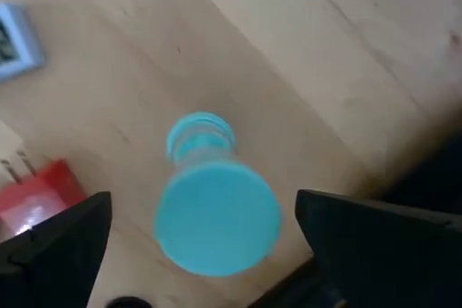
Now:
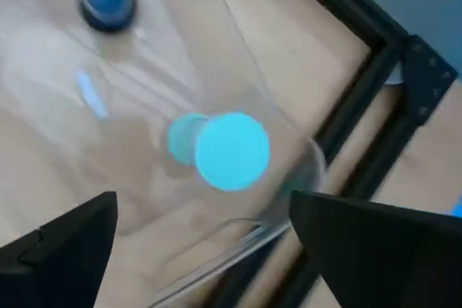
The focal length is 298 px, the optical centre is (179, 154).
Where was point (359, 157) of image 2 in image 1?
out of view
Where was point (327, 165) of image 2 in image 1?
out of view
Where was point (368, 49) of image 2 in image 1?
out of view
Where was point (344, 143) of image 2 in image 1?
out of view
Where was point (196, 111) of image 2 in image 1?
out of view
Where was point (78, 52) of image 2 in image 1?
out of view
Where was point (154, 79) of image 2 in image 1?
out of view
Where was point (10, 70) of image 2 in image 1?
out of view
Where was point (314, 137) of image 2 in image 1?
out of view
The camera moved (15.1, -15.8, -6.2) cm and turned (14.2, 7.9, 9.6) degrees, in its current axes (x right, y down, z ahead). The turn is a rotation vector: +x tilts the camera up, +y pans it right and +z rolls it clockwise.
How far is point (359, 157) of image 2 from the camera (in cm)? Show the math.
Same point in image 1: out of view, so can't triangulate
Depth ~ 28.4 cm
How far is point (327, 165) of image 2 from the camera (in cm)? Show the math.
Same point in image 1: out of view, so can't triangulate
Depth ~ 27.5 cm
